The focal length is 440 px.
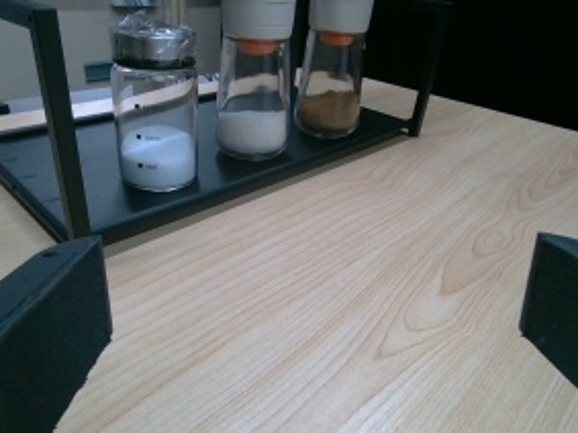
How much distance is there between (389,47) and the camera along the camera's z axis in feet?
3.412

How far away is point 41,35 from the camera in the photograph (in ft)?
0.672

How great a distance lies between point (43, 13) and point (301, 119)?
30.3 centimetres

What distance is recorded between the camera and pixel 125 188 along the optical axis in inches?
13.61

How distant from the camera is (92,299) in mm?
85

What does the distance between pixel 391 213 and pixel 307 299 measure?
13.7 centimetres

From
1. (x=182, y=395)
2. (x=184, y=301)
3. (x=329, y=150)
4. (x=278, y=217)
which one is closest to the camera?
(x=182, y=395)

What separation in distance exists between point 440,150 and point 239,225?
286 mm

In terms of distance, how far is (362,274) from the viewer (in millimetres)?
297

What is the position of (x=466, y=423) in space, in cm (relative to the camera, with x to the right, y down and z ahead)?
(8.2, 9.6, 20.6)

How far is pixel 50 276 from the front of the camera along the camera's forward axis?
0.074 m

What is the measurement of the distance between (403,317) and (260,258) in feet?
0.329

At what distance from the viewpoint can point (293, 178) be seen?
0.417 metres

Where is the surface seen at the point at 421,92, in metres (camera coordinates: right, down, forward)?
(0.155, -0.145, 0.531)

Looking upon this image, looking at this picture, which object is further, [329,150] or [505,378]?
[329,150]

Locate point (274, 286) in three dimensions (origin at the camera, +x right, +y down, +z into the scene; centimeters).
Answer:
(-0.9, 4.4, 27.8)

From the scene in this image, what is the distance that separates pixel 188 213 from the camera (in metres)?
0.339

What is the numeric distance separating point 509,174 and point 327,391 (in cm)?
35.7

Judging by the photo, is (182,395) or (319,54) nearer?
(182,395)

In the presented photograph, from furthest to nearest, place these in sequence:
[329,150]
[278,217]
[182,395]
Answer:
[329,150] → [278,217] → [182,395]

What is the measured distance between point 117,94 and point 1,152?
0.156 metres

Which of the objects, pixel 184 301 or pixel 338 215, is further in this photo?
pixel 338 215

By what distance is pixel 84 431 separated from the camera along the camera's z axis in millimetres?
184
